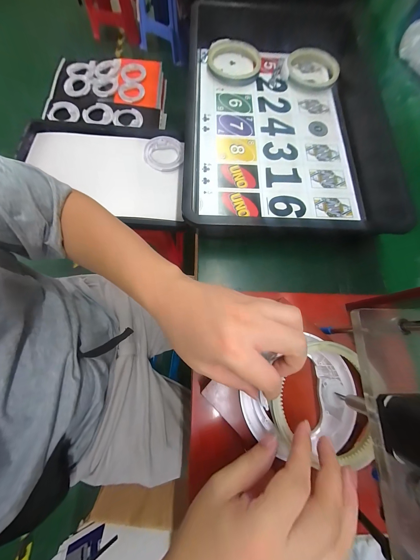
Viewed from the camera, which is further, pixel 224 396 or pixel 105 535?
pixel 105 535

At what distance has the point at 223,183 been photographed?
1.320 ft

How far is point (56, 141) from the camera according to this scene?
713 mm

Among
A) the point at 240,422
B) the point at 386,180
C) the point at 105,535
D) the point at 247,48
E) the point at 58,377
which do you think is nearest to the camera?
the point at 240,422

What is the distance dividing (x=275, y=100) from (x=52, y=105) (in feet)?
3.52

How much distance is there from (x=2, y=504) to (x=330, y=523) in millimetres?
348

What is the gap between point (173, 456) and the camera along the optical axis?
0.42m

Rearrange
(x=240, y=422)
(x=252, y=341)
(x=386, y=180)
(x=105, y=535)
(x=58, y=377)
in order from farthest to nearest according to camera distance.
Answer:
(x=105, y=535) > (x=386, y=180) > (x=58, y=377) > (x=240, y=422) > (x=252, y=341)

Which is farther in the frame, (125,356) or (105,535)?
(105,535)

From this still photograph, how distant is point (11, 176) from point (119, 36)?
212.1 centimetres

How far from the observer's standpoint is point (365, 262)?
0.39 m

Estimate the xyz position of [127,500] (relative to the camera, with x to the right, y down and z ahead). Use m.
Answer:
(-0.253, 0.680, 0.635)

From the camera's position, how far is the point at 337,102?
46.9 cm

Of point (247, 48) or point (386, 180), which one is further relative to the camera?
point (247, 48)

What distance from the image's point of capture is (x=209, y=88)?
18.52 inches

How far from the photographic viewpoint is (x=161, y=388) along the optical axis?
1.605ft

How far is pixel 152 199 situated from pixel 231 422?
0.72 meters

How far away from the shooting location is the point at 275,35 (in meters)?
0.52

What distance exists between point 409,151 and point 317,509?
3.391 feet

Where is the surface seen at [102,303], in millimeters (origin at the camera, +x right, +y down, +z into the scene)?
(-235, 51, 452)

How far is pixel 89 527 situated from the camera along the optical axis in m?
0.58

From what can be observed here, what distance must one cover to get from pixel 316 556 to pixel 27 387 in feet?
1.13

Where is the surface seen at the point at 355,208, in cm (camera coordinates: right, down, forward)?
(28.3, -13.8, 40.1)
